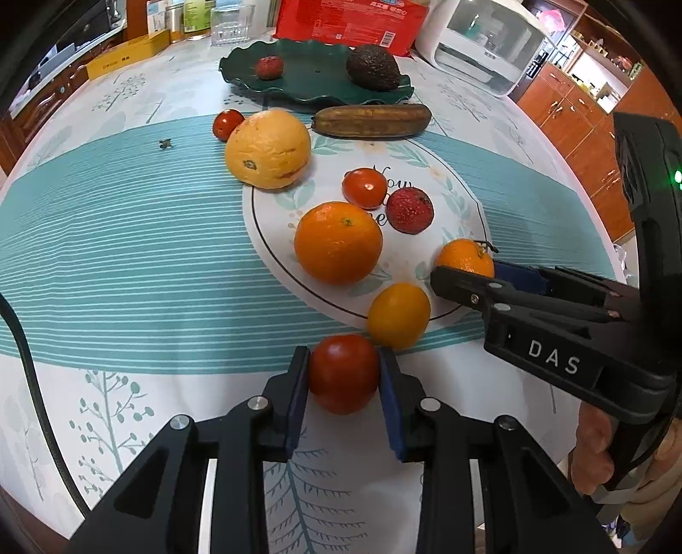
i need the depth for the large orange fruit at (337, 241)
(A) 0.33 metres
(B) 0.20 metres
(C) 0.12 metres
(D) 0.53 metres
C
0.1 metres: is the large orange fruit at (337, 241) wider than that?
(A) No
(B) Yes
A
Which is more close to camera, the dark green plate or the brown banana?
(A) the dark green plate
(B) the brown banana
B
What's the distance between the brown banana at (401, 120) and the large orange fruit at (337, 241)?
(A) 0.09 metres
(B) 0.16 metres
B
